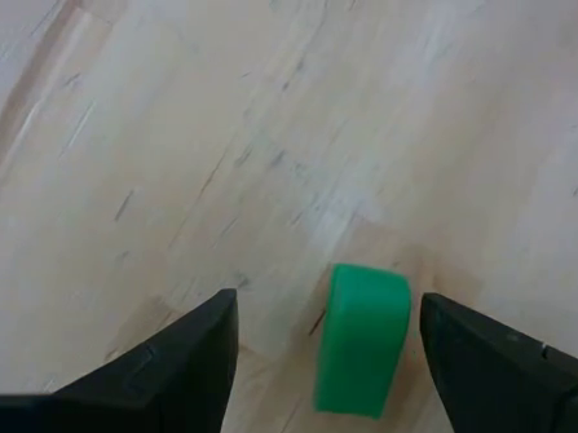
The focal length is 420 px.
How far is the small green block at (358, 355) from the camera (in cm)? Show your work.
Physical size ≈ 3.9 cm
Edges: (347, 413), (376, 269)
Size in pixels = √((376 - 347)² + (413 - 269)²) = 147 px
Depth = focal length · physical size / size in pixels = 420 · 3.9 / 147 = 11.1 cm
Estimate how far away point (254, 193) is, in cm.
12.4
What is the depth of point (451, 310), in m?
0.092
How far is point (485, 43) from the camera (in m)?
0.133
